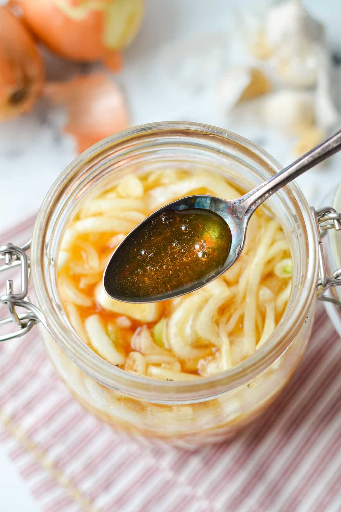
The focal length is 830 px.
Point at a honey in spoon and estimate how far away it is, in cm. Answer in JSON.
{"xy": [168, 254], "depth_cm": 28.5}
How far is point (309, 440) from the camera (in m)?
0.34
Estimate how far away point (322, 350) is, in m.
0.35
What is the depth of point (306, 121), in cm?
40.1
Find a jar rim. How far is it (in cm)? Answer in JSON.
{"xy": [142, 381], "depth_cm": 25.7}
